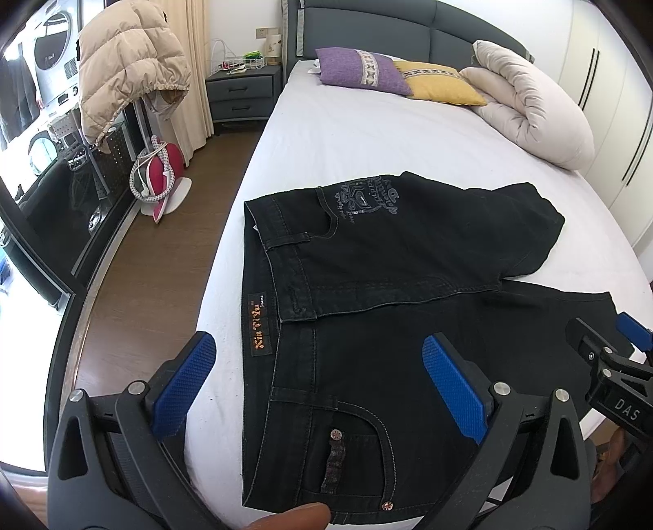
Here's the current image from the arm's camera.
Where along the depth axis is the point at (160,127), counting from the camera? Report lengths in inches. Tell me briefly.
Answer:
The estimated depth of the point at (160,127) from the camera is 40.9 inches.
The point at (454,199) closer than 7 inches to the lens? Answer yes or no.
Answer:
no
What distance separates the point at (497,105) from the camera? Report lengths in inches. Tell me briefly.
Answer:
From the lens, the point at (497,105) is about 34.5 inches away.
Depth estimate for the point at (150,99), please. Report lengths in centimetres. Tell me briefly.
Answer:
Measured from the camera, the point at (150,99) is 80.3 centimetres away.
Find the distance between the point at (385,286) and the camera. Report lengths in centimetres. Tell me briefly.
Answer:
The range from the camera to the point at (385,286) is 31.3 centimetres.
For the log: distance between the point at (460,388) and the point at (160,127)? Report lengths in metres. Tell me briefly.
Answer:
The distance of the point at (460,388) from the point at (160,127) is about 1.568 metres.
